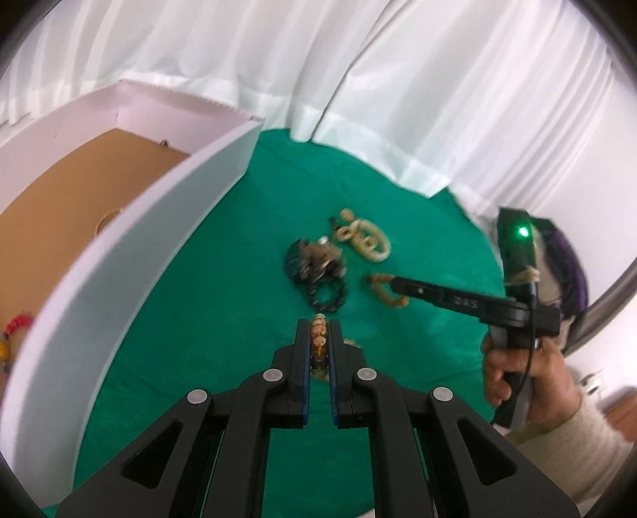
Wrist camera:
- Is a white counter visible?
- no
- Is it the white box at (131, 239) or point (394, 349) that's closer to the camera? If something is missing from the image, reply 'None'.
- the white box at (131, 239)
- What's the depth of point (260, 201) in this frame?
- roughly 349 mm
